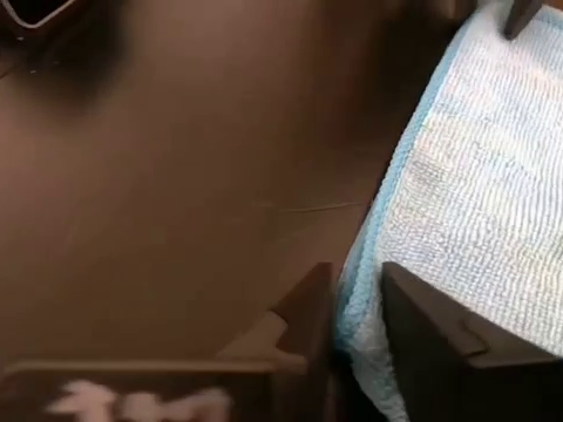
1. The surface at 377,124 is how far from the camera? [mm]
Roughly 132 millimeters
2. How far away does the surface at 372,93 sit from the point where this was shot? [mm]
Roughly 138 millimeters
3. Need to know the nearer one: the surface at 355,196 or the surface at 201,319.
The surface at 201,319
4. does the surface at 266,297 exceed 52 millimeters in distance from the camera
Yep
